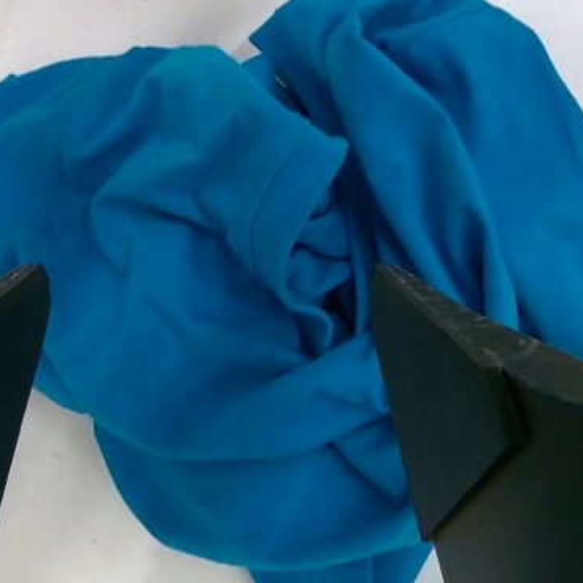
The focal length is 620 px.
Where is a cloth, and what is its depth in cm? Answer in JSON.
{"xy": [208, 202], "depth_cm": 21.3}
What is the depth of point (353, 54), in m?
0.23
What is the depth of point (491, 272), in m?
0.20
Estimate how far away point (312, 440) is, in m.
0.21
